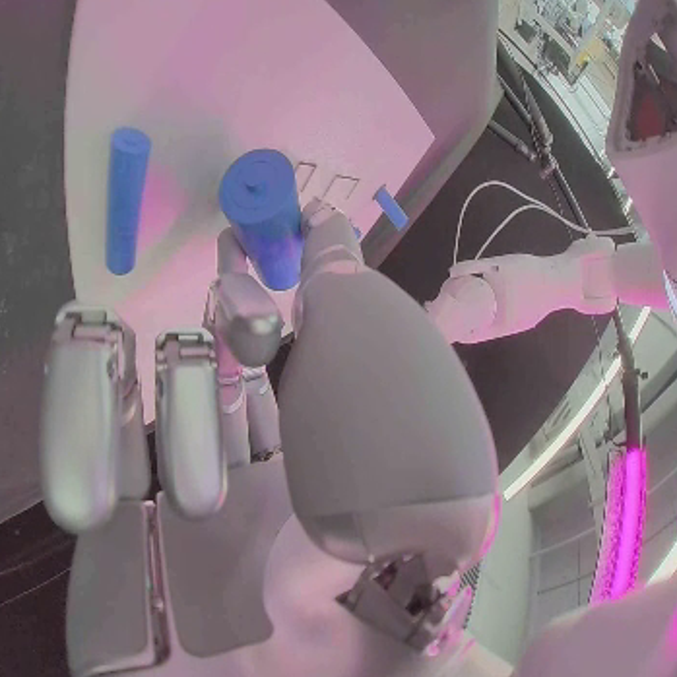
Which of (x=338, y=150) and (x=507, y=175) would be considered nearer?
(x=338, y=150)

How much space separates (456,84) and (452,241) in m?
0.535

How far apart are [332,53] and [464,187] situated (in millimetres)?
715

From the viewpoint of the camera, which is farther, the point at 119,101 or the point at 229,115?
the point at 229,115

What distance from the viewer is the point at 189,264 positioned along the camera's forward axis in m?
0.139

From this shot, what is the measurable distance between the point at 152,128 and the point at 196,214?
0.168 ft

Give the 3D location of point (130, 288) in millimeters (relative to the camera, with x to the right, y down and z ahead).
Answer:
(-113, -20, 112)

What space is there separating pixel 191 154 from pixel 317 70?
0.073 m

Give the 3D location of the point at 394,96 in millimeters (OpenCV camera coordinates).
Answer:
(52, -153, 172)

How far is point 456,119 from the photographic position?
0.332m

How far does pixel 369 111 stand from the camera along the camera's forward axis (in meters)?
0.163

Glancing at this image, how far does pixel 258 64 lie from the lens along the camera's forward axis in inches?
3.17

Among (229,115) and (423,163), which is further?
(423,163)

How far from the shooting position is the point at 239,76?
0.257ft

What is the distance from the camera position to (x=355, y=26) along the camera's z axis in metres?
0.098

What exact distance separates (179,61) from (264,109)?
0.050m

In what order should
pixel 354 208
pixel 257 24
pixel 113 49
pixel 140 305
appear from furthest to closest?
pixel 354 208 → pixel 140 305 → pixel 257 24 → pixel 113 49

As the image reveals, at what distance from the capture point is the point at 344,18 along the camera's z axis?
0.090m

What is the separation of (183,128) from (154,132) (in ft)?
0.042

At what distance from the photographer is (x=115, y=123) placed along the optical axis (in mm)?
53

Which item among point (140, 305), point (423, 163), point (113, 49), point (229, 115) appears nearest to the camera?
point (113, 49)

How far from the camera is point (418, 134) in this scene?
0.856 feet

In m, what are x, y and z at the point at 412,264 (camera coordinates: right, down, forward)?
(0.238, -0.182, 0.808)
